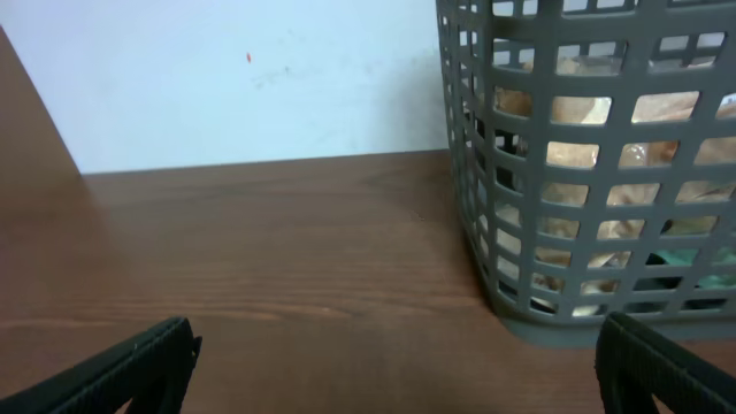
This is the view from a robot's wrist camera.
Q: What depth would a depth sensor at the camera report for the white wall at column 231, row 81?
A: approximately 57.3 cm
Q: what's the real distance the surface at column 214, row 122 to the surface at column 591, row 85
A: approximately 57.8 cm
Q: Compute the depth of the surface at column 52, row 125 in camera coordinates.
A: approximately 61.9 cm
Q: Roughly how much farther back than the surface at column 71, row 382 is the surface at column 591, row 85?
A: approximately 9.7 cm
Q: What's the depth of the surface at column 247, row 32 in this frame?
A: approximately 53.7 cm
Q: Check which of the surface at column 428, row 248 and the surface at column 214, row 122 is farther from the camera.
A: the surface at column 214, row 122
